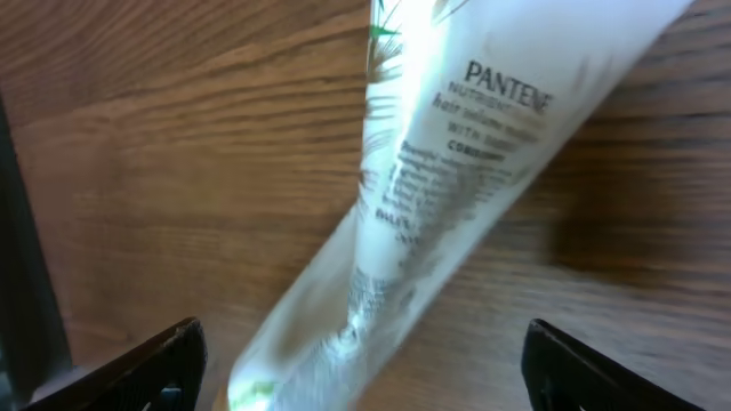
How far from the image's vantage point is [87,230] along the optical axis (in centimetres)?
27.3

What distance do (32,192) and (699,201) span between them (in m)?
0.422

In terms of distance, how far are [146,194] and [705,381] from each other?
0.263m

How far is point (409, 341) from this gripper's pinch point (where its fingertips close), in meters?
0.063

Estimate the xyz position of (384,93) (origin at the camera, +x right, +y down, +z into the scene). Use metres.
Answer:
(0.005, -0.024, 0.079)

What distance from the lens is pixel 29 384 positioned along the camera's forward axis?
0.320 m

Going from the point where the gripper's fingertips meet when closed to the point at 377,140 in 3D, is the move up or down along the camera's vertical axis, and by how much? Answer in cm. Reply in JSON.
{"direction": "up", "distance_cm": 4.9}

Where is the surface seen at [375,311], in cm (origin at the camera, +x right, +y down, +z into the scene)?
(0.3, 2.8, 9.7)

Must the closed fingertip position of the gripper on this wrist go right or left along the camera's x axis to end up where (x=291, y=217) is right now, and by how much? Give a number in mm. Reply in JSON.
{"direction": "left", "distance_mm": 32}

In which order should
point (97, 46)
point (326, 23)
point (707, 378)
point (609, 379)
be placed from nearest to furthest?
point (609, 379) → point (707, 378) → point (326, 23) → point (97, 46)

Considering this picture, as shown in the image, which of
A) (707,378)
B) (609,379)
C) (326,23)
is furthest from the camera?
(326,23)

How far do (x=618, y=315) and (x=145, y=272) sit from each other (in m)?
0.258

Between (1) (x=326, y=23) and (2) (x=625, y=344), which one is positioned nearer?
(2) (x=625, y=344)

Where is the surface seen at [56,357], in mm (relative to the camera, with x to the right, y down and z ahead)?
(-283, 143, 340)

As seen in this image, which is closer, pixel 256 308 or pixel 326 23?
pixel 326 23

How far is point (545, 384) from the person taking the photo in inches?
3.31

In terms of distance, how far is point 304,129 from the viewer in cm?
15.4

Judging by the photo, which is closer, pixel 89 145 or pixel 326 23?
pixel 326 23

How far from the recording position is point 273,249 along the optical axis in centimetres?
17.9

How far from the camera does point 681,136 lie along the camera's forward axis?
0.095 metres

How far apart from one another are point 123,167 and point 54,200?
114 millimetres

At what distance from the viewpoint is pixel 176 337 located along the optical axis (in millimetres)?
81

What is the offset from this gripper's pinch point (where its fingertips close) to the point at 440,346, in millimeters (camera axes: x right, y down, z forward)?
(31, 21, 49)

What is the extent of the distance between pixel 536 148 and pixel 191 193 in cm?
17.6

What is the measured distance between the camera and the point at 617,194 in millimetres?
105

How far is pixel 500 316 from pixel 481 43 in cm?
9.4

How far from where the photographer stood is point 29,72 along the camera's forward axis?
26.4 cm
